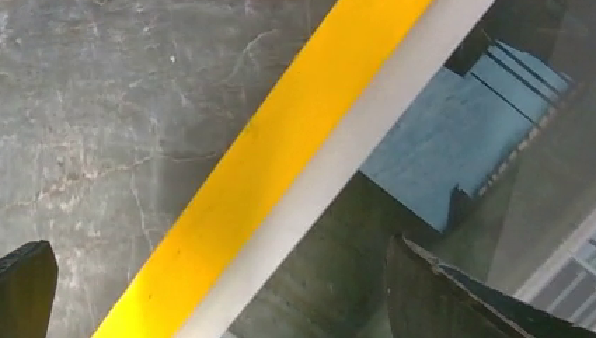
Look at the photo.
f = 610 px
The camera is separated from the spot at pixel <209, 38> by 184 millimeters.
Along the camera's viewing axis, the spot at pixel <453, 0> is 181 millimeters out.
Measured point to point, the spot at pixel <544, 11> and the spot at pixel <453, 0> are 26 millimeters apart.
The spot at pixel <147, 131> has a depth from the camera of 188 millimeters.
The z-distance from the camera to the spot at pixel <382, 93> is 185 millimeters.
